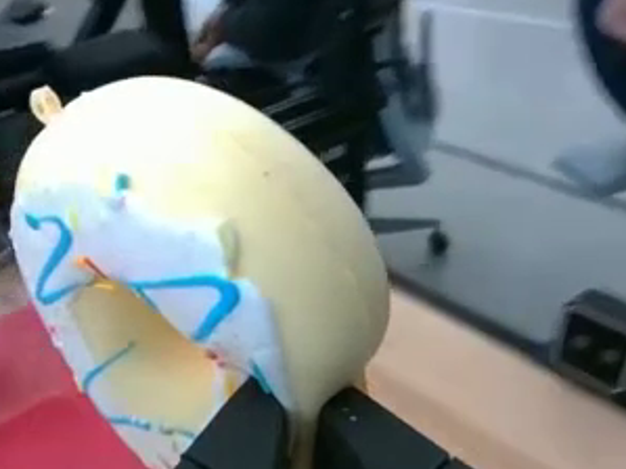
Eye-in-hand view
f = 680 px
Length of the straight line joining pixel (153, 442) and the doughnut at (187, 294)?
Around 4.0 cm.

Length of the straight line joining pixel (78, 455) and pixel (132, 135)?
Around 34.3 cm.

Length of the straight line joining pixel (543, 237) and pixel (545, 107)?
Around 105.2 cm.

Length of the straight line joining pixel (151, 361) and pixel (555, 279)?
Around 194.7 cm.

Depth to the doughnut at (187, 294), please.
9.0 cm or so.

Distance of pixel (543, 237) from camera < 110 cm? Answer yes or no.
No

